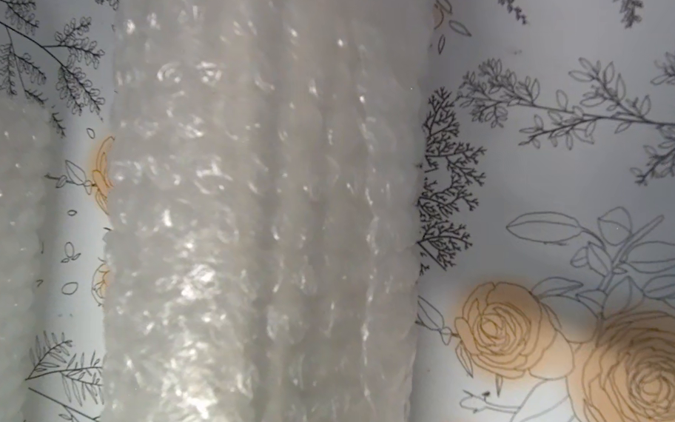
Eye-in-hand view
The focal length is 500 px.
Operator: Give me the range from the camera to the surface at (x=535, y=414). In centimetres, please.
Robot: It's 13.8 centimetres away.
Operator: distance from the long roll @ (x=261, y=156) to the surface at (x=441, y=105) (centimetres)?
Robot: Estimated: 6.3 centimetres.
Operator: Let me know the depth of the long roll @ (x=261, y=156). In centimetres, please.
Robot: 11.2 centimetres, roughly.
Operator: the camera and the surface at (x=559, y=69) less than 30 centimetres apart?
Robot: yes
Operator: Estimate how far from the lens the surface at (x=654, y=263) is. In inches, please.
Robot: Approximately 4.9 inches.
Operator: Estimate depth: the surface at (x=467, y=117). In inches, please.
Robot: 5.7 inches or so.
